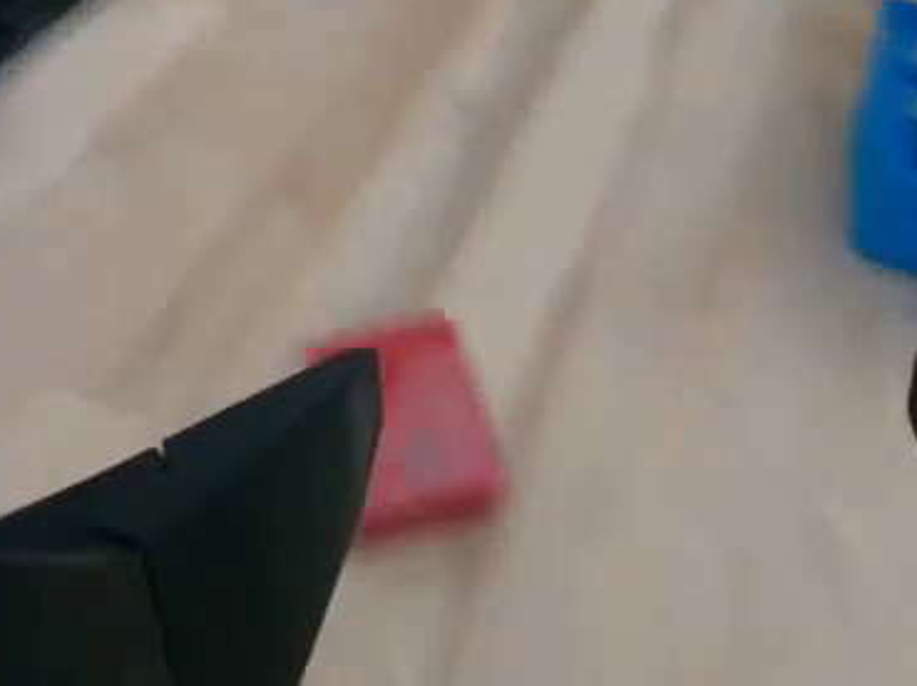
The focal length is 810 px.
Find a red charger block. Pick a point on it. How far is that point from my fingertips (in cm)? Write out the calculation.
Where the fingertips would meet: at (645, 381), depth ≈ 10.9 cm
Red charger block: at (441, 458), depth ≈ 21.7 cm
Ahead = object depth - fingertip depth = 21.7 - 10.9 = 10.8 cm
Right of the fingertips ≈ -4.5 cm
Down from the fingertips ≈ 3.9 cm
Distance = √(ahead² + right² + down²) = √(10.8² + (-4.5)² + 3.9²) = 12.3 cm
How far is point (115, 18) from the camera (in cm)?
32.7
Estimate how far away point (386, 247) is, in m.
0.286
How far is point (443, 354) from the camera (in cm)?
23.5
